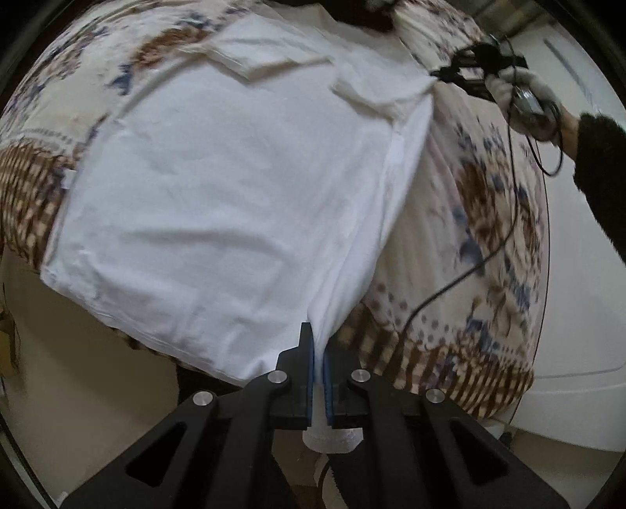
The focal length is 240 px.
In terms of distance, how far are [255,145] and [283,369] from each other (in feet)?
0.684

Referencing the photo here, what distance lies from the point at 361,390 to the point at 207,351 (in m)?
0.125

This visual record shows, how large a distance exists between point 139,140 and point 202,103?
0.086 metres

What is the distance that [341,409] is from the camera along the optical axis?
2.64 inches

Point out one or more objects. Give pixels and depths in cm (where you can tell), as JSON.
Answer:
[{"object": "floral blanket", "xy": [481, 219], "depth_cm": 30.8}, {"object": "white garment", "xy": [219, 188], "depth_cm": 19.5}, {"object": "black cable", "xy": [492, 256]}, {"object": "dark sleeve", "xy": [603, 172]}]

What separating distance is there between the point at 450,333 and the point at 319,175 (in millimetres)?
249

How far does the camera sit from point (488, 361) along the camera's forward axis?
285 millimetres

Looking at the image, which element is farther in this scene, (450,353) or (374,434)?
(450,353)

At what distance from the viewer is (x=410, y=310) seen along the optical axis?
25.4 centimetres

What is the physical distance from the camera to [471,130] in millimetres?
335

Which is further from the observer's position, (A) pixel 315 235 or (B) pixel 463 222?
(B) pixel 463 222

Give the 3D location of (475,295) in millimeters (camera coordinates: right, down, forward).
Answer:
(227, 47, 287)

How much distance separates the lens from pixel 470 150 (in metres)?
0.323

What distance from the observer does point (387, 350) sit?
240 mm

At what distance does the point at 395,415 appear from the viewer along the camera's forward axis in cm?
5.7

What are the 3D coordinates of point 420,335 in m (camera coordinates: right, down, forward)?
(0.121, 0.086, 0.254)

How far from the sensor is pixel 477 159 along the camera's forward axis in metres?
0.326
